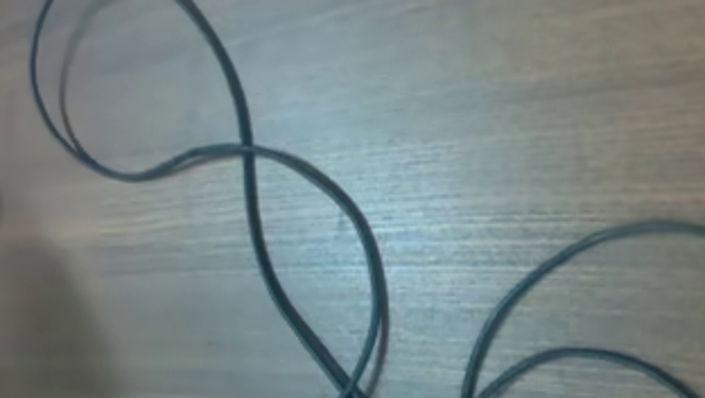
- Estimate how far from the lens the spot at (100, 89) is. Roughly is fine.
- 18 in, roughly.
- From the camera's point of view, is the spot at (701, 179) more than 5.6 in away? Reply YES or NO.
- YES.
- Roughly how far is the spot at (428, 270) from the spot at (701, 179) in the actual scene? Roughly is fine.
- Close to 5 in.
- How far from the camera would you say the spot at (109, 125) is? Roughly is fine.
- About 18 in.
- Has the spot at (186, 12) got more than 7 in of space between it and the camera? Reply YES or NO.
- YES.
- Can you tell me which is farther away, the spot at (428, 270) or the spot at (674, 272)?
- The spot at (428, 270) is the more distant one.
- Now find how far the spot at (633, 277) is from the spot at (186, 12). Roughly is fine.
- Roughly 11 in.
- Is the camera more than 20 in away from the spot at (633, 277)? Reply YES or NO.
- NO.
